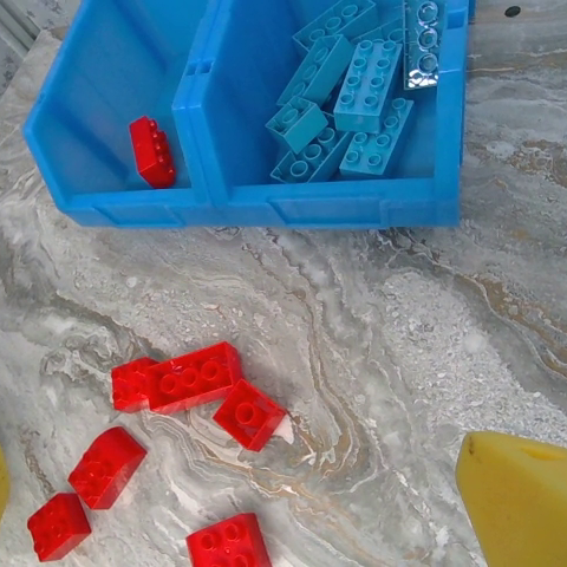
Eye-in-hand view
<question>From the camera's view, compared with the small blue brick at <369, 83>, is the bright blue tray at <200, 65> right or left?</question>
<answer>left</answer>
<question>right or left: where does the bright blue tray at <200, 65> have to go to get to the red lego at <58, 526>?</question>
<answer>left</answer>
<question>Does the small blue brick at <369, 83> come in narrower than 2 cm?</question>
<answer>no</answer>
